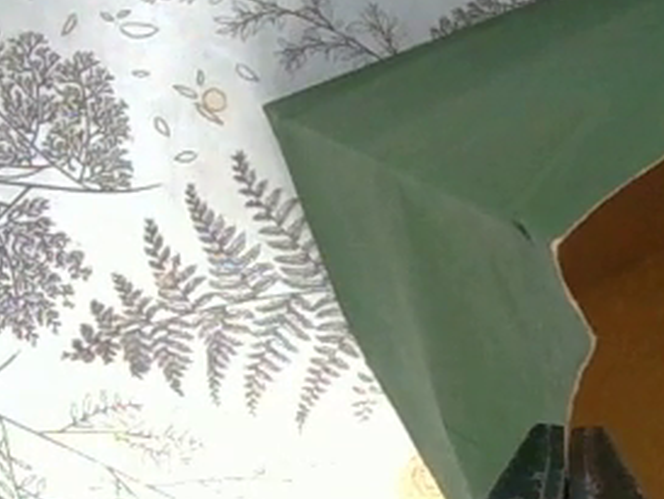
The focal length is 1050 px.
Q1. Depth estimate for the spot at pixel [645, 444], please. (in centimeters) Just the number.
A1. 25.0

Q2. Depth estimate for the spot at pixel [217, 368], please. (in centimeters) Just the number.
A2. 38.6

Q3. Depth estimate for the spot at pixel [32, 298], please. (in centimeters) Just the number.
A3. 37.8

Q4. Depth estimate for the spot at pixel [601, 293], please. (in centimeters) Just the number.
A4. 36.0

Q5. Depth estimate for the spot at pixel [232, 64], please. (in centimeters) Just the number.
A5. 37.7

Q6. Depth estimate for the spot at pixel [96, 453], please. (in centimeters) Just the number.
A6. 38.4

